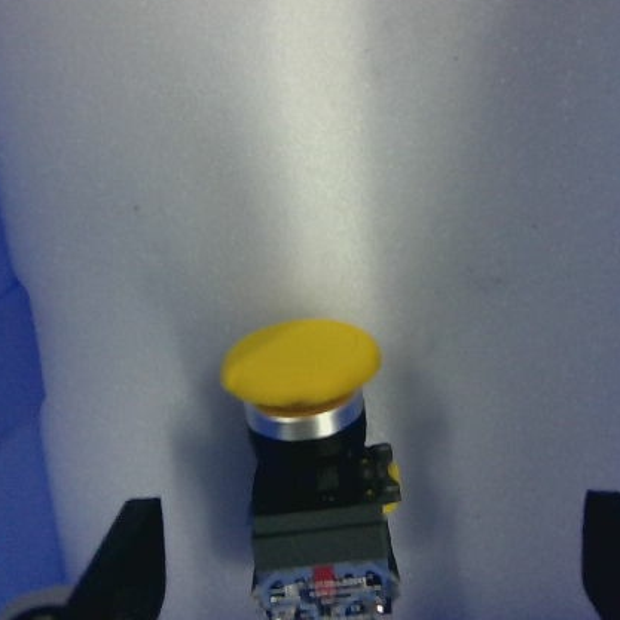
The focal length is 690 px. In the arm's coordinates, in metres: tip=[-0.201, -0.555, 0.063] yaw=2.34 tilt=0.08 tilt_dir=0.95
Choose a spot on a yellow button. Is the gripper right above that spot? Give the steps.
Yellow button: at (299, 360)
Spot straight below the gripper: (369, 507)
Offset right in the image ≈ -0.015 m
Offset up in the image ≈ 0.034 m
Image right, in the arm's axes = (cos(yaw), sin(yaw)) = (cos(2.34), sin(2.34)) = (-0.696, 0.718)
Image up, in the arm's axes = (-sin(yaw), cos(yaw)) = (-0.718, -0.696)
Move = offset right * image right + offset up * image up = -0.015 * (-0.696, 0.718) + 0.034 * (-0.718, -0.696) = (-0.014, -0.034) m
Goal = tip + move = (-0.201, -0.555) + (-0.014, -0.034) = (-0.215, -0.589) m
Length of the move = sqrt((-0.014)^2 + (-0.034)^2) = 0.037 m
Lined up (within 0.02 m)? 0.037 >= 0.02, so no
